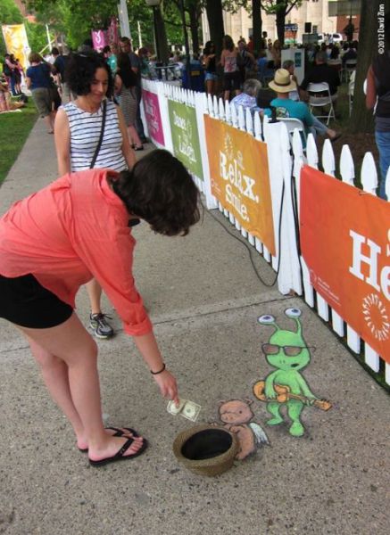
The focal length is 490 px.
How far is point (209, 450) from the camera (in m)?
2.174
